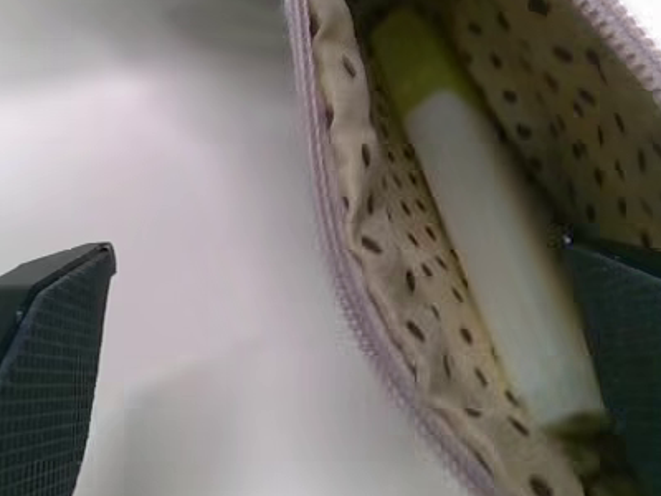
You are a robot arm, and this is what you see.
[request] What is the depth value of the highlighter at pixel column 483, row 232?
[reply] 5.7 inches from the camera.
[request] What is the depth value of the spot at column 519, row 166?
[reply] It's 6.0 inches away.
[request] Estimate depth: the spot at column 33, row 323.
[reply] Its depth is about 2.7 inches.
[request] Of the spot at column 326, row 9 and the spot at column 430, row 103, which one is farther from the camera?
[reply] That's the spot at column 430, row 103.
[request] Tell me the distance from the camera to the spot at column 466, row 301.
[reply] Close to 5.4 inches.
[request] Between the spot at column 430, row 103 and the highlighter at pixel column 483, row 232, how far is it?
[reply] ~1.4 inches
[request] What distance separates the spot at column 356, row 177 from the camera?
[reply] About 3.8 inches from the camera.
